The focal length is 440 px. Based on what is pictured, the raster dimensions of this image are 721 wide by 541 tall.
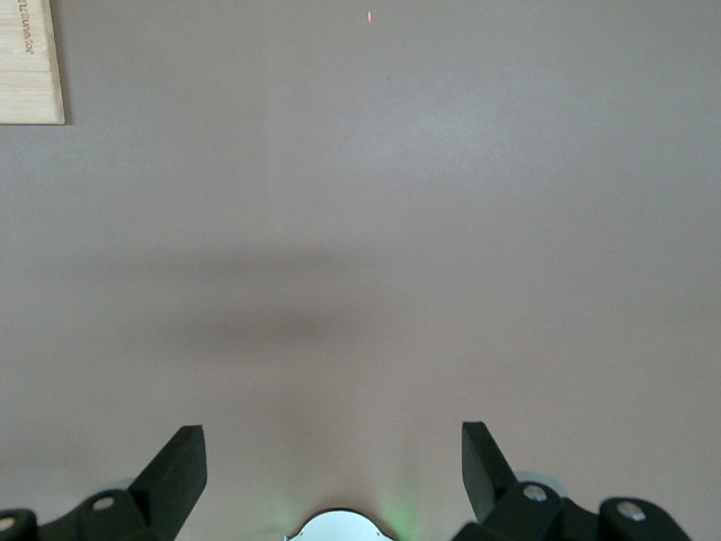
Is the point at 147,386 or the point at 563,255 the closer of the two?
the point at 563,255

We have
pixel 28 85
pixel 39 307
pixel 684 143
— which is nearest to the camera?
pixel 28 85

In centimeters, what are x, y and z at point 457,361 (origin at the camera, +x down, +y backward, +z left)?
(13.5, -66.0, -14.3)

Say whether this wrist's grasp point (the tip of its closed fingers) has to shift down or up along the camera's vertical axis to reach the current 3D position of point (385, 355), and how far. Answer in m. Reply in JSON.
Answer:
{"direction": "down", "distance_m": 0.066}

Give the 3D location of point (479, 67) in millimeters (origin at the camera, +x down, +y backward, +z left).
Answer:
(-272, -575, -154)

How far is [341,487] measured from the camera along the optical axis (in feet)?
2.319

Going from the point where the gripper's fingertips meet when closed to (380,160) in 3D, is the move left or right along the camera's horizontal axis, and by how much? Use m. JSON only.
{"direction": "right", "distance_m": 0.034}

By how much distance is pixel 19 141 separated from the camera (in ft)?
1.943

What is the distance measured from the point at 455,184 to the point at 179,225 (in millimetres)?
394

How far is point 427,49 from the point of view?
1.871 feet

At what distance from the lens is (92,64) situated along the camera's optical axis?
574 mm

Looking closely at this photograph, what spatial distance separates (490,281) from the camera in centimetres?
63.4

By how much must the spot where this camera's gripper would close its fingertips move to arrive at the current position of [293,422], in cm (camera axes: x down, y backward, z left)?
(17.5, -51.8, 9.9)

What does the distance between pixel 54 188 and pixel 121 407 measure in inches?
13.43

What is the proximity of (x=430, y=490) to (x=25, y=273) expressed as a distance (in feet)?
2.315

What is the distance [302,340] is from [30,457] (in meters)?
0.487

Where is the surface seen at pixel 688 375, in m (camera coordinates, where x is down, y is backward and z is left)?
(0.159, -0.663, -0.500)

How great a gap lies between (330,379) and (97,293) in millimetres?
369

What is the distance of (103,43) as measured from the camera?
56.9cm

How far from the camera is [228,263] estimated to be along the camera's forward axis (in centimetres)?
63.0

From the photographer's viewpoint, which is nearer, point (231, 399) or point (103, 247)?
point (103, 247)

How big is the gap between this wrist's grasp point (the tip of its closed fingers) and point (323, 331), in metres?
0.490

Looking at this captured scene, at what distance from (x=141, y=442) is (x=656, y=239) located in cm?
84.1

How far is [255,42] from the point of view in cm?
56.9

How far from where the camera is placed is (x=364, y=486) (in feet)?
2.317

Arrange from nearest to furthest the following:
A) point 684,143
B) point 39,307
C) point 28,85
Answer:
point 28,85 < point 684,143 < point 39,307

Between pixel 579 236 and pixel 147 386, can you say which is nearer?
pixel 579 236
